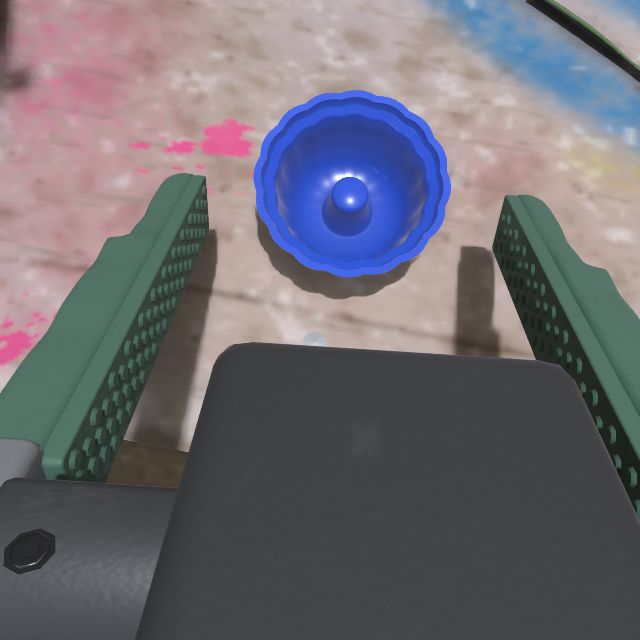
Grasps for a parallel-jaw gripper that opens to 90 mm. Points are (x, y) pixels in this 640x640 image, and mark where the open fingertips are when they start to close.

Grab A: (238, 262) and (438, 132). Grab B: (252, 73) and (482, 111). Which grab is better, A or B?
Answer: A

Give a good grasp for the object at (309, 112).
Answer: [[229, 187], [467, 225]]

